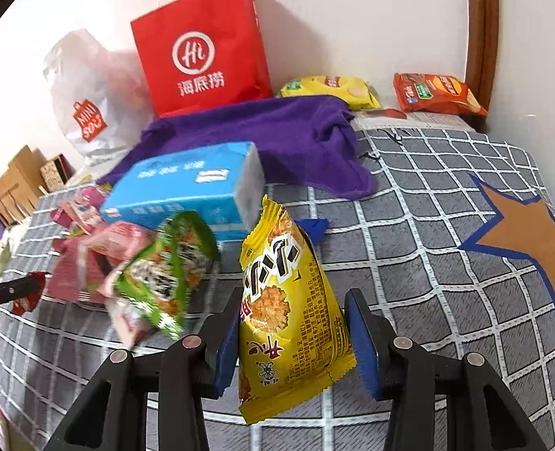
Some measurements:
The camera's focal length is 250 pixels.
Compared to the spot at 162,263, how much farther from the lens is the spot at 122,239 in cm? Just the number.
Answer:
4.0
From where this photo was taken, how far away is the spot at 463,275 in cm? Just the number.
Answer:
15.2
Distance of the spot at 457,104 relative to the spot at 463,275 in cm? Just the number.
Answer:
40.9
How much is the distance from the spot at 424,144 to the spot at 122,239 in cm? Just the number.
Answer:
36.8
